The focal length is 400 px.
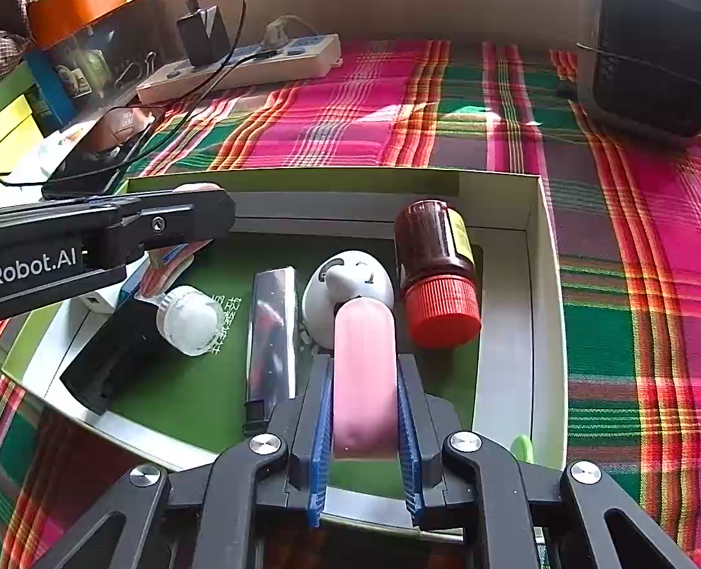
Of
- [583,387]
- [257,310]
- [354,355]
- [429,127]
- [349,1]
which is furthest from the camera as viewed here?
[349,1]

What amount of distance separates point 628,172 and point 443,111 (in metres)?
0.141

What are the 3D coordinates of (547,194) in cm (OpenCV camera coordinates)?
(11.3, -5.1, 20.2)

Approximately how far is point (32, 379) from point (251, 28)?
533 mm

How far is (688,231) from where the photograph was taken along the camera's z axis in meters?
0.167

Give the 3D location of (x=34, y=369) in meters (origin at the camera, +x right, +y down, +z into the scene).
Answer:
(-0.168, 0.047, 0.157)

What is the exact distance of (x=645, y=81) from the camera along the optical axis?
189 millimetres

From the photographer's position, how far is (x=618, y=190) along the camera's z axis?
7.70 inches

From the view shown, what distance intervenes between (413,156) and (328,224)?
0.080 meters

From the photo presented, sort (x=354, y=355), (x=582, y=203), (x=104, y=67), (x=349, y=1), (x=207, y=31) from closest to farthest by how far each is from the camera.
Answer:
(x=354, y=355)
(x=582, y=203)
(x=207, y=31)
(x=349, y=1)
(x=104, y=67)

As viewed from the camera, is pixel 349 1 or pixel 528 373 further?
pixel 349 1

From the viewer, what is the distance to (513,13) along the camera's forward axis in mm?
348

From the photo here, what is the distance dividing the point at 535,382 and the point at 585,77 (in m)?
0.234

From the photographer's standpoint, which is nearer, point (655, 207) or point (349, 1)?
point (655, 207)

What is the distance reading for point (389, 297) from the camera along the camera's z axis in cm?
15.1

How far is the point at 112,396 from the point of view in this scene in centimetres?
15.5

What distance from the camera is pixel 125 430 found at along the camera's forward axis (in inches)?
5.89

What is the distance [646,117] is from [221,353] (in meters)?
0.313

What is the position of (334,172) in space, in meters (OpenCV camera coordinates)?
(-0.008, -0.054, 0.183)

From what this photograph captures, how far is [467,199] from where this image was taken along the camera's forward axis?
0.176 m

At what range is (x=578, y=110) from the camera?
0.847ft

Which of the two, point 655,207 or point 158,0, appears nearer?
point 655,207

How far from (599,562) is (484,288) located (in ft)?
0.440
